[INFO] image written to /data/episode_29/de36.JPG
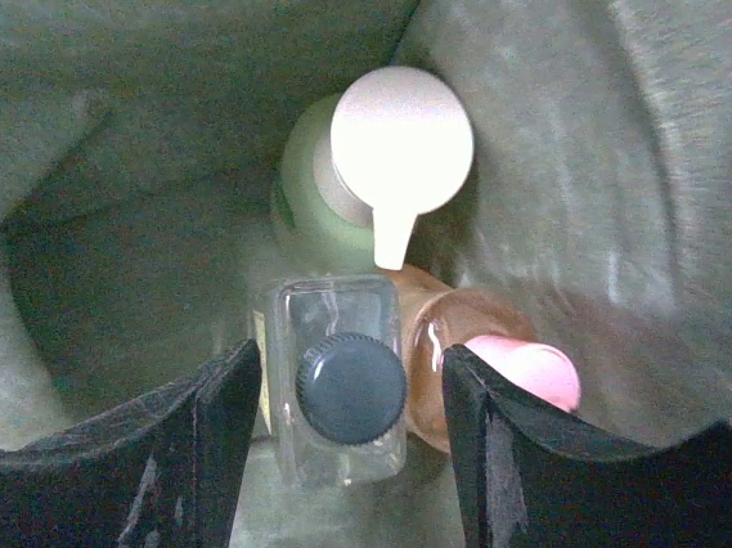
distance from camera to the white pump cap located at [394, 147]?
Roughly 164 millimetres.

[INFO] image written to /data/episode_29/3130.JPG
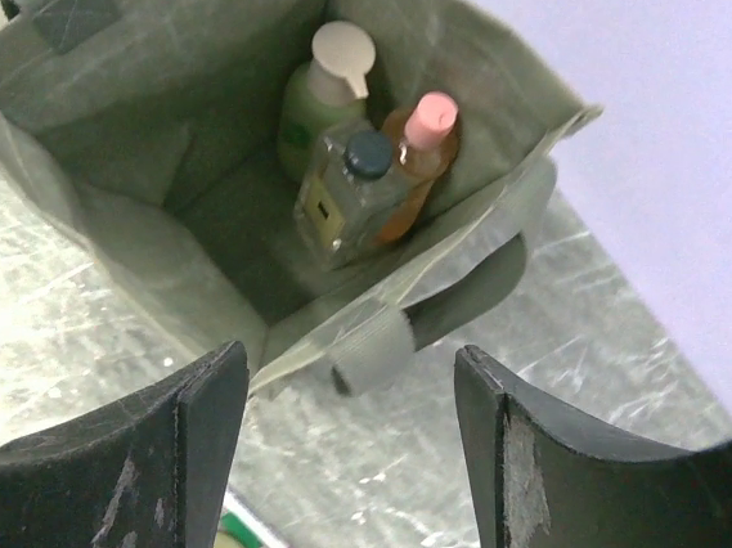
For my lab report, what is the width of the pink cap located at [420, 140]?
Best guess: 30 millimetres.

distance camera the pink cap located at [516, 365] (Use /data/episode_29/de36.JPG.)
Estimated at 151 millimetres.

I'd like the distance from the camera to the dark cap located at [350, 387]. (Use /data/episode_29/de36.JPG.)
That's 162 millimetres.

